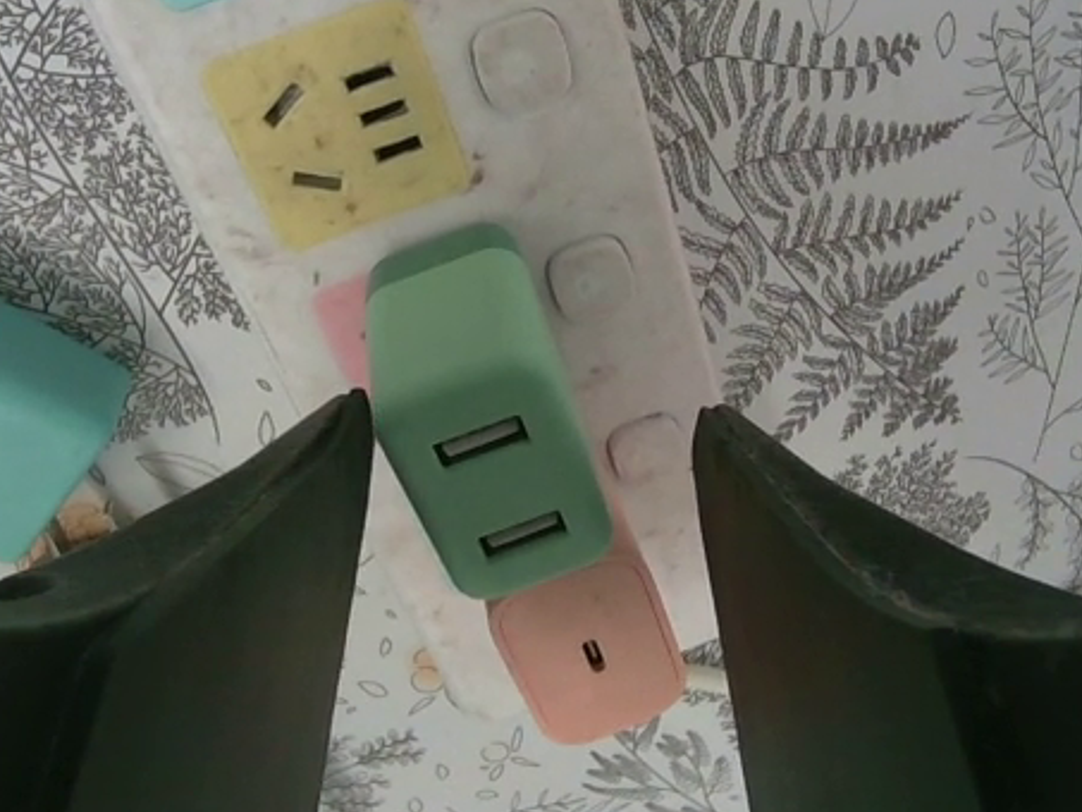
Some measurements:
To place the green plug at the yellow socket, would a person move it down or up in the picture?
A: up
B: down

A

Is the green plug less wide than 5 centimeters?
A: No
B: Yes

B

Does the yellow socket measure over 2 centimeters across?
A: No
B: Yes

B

